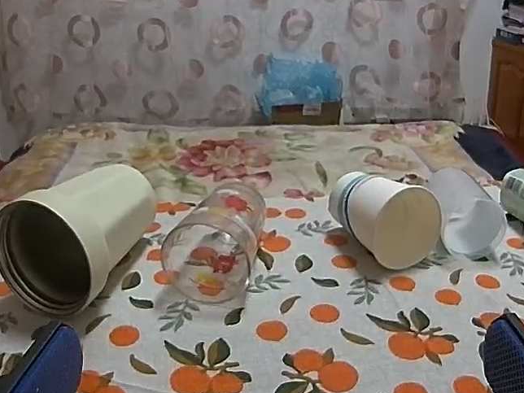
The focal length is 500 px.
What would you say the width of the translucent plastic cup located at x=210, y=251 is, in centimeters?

5.8 centimeters

